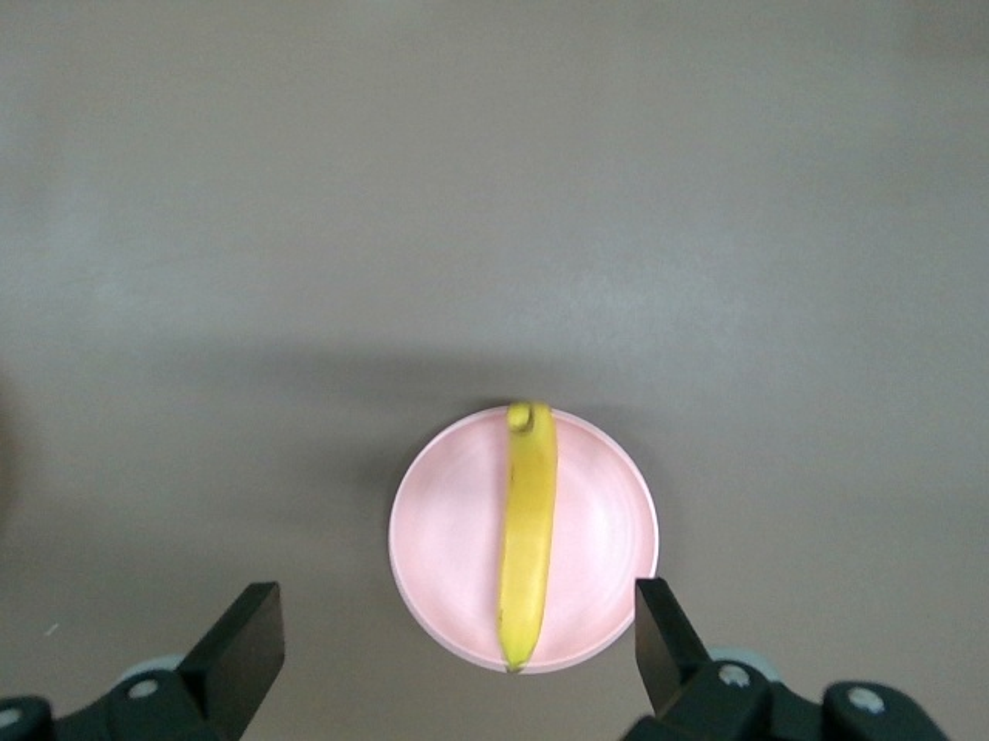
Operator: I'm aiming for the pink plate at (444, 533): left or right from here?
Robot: Easy: left.
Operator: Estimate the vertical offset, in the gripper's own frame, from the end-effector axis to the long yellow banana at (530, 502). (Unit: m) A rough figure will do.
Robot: In the gripper frame, the vertical correction needed to align with the long yellow banana at (530, 502) is 0.05m down.
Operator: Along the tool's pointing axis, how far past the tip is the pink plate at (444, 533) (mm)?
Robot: Roughly 280mm.
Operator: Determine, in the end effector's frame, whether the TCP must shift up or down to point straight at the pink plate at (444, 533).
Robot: To aim directly at the pink plate at (444, 533), the end effector must shift, in its own frame, down.
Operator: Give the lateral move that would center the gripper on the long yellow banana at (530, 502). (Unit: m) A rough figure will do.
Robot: Roughly 0.03m right for the long yellow banana at (530, 502).
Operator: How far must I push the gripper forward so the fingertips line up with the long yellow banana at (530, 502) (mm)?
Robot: I'd say 233mm.
